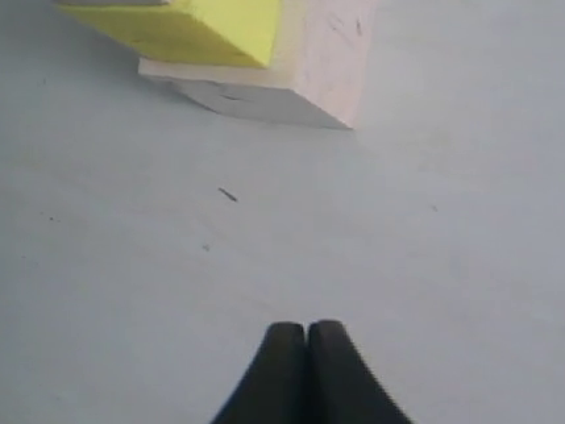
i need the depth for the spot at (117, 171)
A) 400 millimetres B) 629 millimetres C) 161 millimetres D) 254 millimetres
A
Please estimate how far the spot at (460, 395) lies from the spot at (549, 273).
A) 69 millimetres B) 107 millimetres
A
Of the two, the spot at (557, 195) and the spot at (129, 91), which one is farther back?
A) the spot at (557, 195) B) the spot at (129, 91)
B
